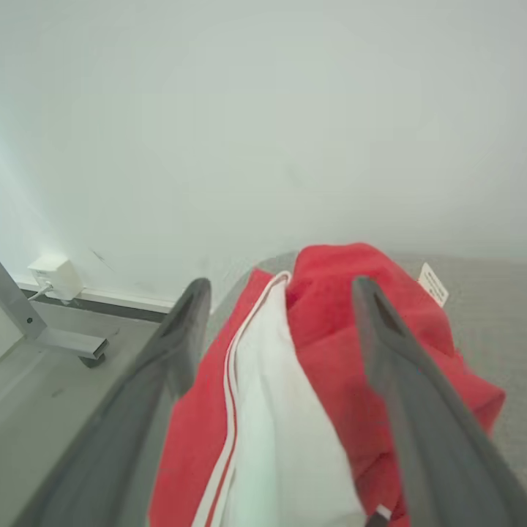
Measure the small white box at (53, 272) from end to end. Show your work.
Actual span ≈ 11.3 cm
Edge pixels: (44, 256), (69, 299)
Span in the image = sqrt((69 - 44)^2 + (299 - 256)^2) = 50 px
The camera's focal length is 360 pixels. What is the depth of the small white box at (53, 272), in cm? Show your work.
Distance from the camera = focal length * actual span / span in the image = 360 * 11.3 / 50 = 81.4 cm
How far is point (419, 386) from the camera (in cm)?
7.0
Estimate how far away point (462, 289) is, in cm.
31.9
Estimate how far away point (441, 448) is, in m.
0.06
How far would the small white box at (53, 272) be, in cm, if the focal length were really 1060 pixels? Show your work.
Distance from the camera = focal length * actual span / span in the image = 1060 * 11.3 / 50 = 239.6 cm
